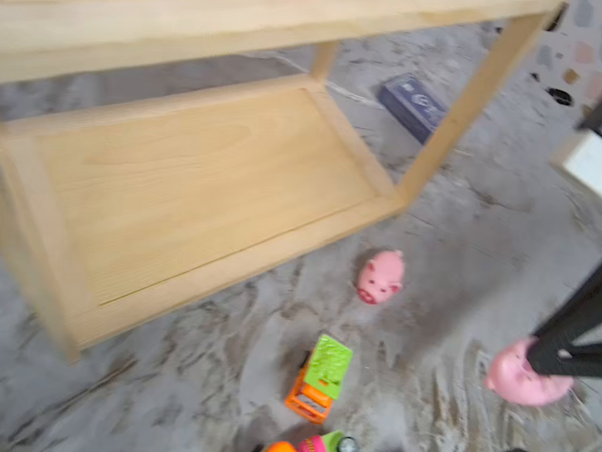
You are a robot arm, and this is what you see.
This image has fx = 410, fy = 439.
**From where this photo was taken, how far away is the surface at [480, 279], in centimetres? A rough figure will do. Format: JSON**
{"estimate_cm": 40}

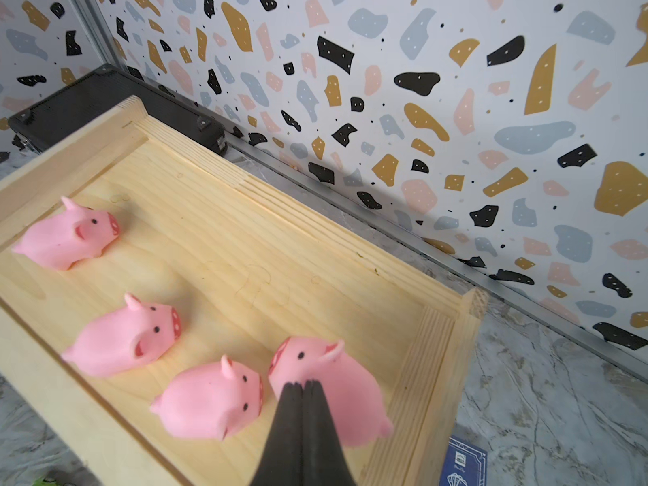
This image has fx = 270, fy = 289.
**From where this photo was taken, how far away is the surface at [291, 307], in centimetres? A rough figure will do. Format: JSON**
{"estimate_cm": 17}

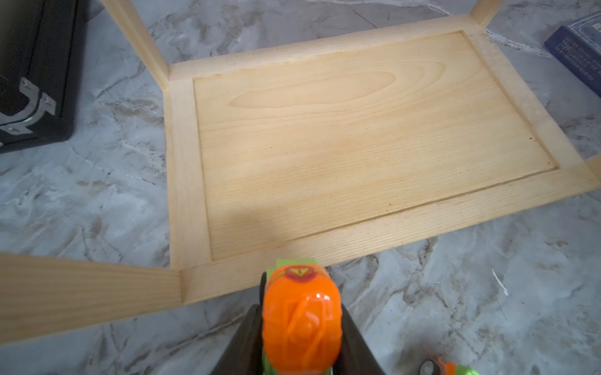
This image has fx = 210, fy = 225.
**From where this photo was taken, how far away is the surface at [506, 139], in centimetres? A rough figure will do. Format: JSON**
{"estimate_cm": 16}

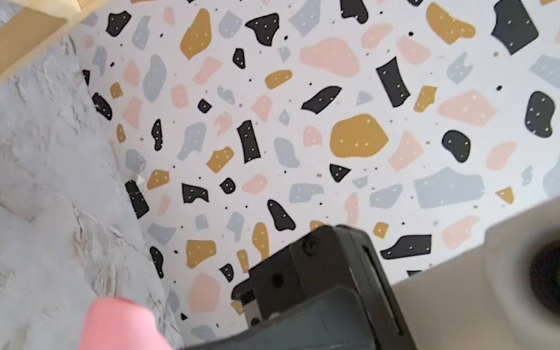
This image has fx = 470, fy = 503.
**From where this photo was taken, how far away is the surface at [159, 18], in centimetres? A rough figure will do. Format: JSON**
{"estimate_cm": 69}

